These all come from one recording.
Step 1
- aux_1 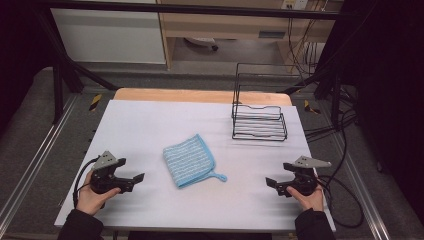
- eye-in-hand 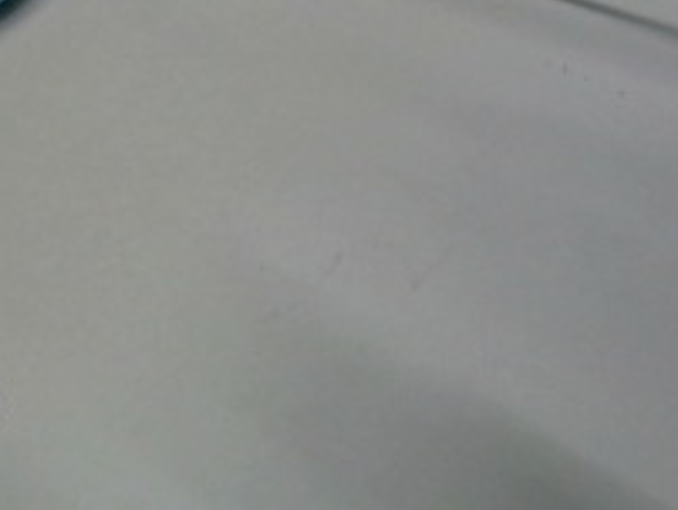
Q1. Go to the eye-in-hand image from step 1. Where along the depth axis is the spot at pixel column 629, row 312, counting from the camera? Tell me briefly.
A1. Depth: 0.152 metres.

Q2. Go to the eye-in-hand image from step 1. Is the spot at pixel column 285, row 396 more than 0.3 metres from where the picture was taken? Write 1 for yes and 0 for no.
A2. 0

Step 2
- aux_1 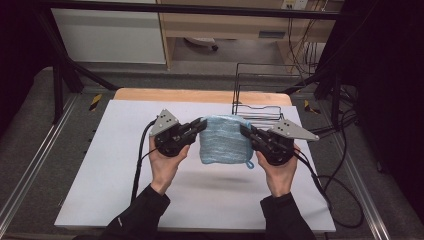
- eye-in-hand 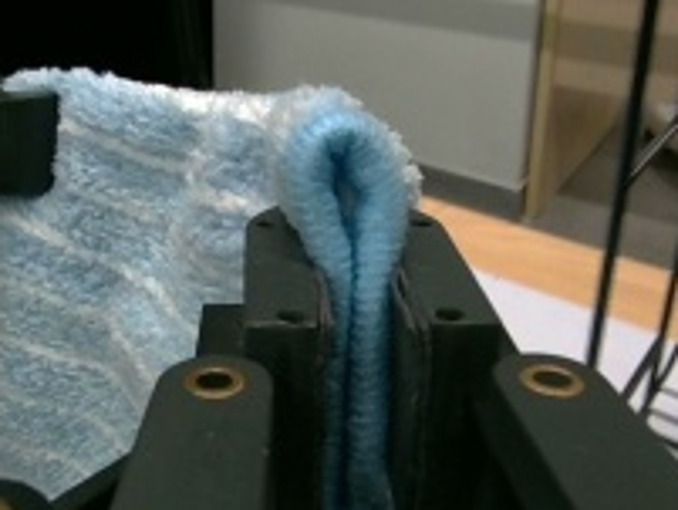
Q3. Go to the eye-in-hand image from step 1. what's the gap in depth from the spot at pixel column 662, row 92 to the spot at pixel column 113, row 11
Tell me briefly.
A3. 0.047 metres more distance.

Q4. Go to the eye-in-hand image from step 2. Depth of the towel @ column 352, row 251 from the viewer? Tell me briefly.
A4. The depth is 0.094 metres.

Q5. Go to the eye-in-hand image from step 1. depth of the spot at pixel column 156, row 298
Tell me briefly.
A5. Depth: 0.166 metres.

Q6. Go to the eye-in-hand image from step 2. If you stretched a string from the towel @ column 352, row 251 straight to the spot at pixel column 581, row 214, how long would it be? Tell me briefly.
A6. The distance is about 1.695 metres.

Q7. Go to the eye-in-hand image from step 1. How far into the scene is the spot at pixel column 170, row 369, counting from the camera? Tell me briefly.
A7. I'd estimate 0.155 metres.

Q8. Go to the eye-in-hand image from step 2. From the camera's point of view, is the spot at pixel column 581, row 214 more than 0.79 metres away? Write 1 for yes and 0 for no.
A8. 1

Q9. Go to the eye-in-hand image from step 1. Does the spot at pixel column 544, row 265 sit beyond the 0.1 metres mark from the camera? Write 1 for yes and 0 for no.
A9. 1

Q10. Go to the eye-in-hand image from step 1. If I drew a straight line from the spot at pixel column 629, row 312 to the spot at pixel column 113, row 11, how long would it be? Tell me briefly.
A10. 0.178 metres

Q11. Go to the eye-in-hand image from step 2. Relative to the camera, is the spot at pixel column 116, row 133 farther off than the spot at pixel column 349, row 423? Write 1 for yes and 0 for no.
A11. 1

